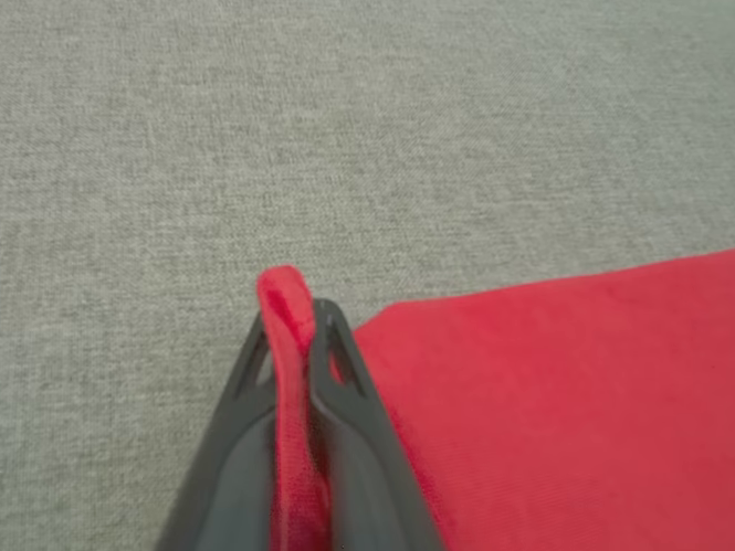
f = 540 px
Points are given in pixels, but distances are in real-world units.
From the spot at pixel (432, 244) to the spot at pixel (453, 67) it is 7.4 centimeters.
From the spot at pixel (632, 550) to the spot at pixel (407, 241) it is 8.0 centimeters.
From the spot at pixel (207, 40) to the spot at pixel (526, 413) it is 14.0 centimeters.
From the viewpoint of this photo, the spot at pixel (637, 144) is 18.1 centimeters away.
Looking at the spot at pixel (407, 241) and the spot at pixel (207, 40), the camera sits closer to the spot at pixel (407, 241).
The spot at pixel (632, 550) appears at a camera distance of 10.7 centimeters.
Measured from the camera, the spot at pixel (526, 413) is 11.8 centimeters away.
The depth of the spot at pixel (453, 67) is 18.2 centimeters.
